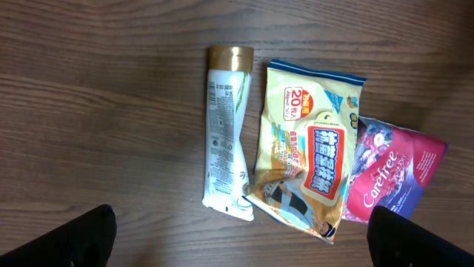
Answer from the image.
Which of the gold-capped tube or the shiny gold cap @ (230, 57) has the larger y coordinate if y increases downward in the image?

The gold-capped tube

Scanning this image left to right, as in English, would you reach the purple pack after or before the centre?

After

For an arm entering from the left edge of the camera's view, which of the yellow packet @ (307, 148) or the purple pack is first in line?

The yellow packet

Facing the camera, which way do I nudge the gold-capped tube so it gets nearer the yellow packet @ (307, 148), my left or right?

Left

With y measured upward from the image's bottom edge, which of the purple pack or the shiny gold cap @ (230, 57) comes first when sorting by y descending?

The shiny gold cap

